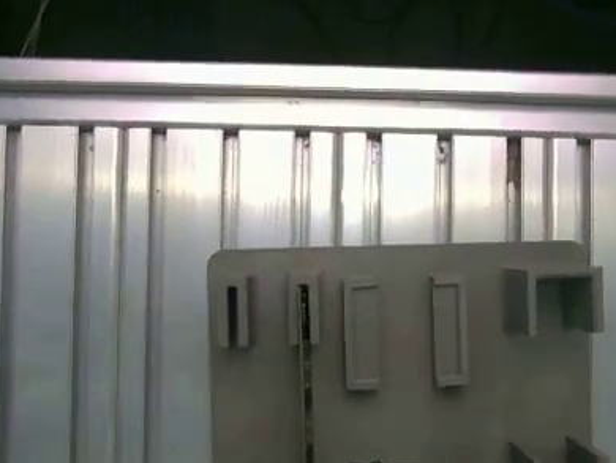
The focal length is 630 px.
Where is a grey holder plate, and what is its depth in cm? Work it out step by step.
Location: (450, 350)
Opposite edges: (213, 405), (589, 394)
Apparent size = √((589 - 213)² + (405 - 394)²) = 376 px
Actual size ≈ 20.5 cm
Depth = focal length × actual size / apparent size = 630 × 20.5 / 376 = 34.3 cm
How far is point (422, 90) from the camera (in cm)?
35.0
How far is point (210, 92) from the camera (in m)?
0.35
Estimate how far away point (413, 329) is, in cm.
33.8
